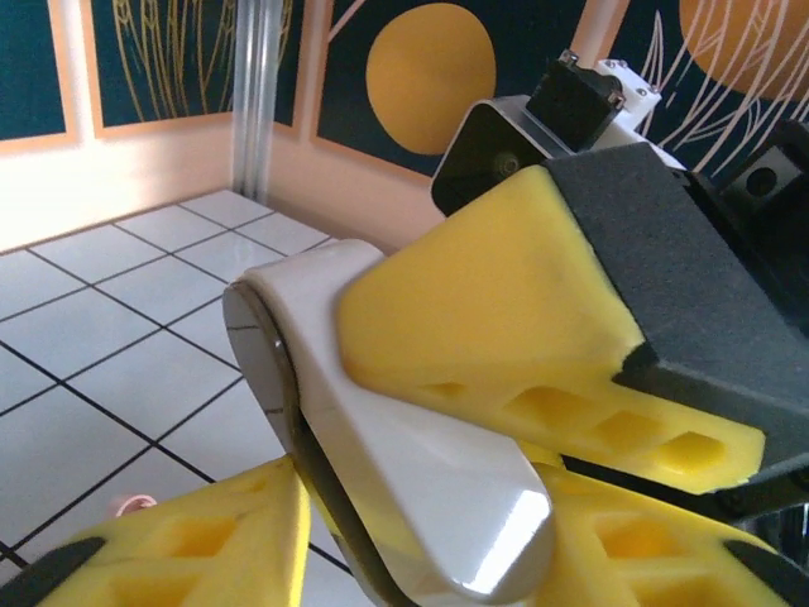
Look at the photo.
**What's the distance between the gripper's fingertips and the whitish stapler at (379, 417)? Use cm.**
~3.1 cm

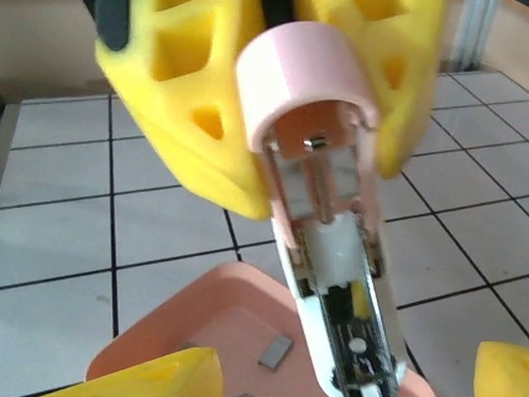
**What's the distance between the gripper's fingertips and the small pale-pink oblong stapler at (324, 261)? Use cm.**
~3.5 cm

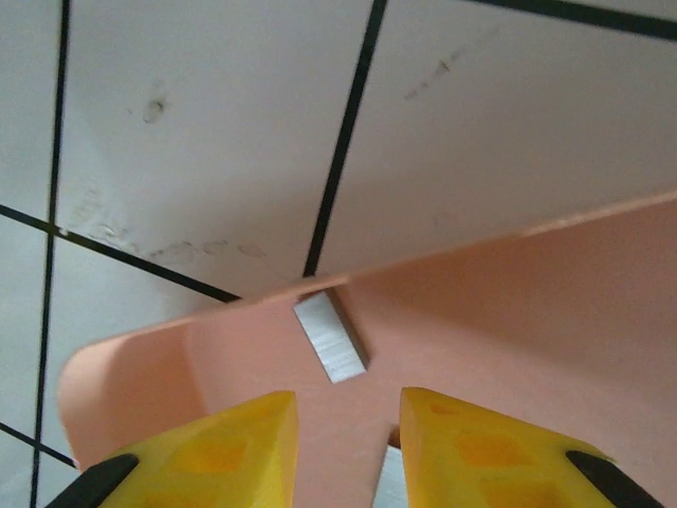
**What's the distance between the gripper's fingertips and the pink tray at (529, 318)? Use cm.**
~5.5 cm

